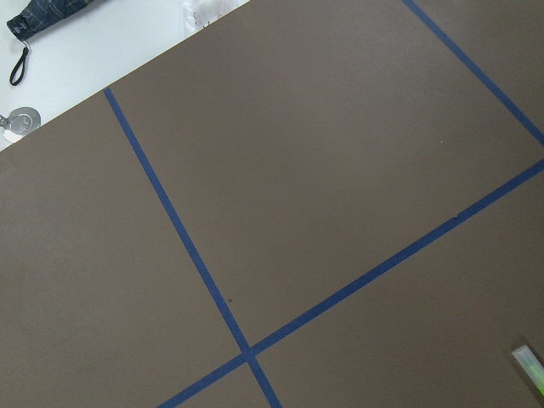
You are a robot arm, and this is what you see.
Relative to the camera, point (x=49, y=317) is deeper than point (x=379, y=385) by 6.7 cm.
The distance between the lens and point (x=133, y=228) is 48.3 cm.
The estimated depth of point (x=416, y=212) from the camera is 44.1 cm.
In the real scene, point (x=379, y=385) and point (x=133, y=228) are separated by 32.9 cm, point to point.
The distance between the camera and point (x=290, y=320) comes out to 42.8 cm.
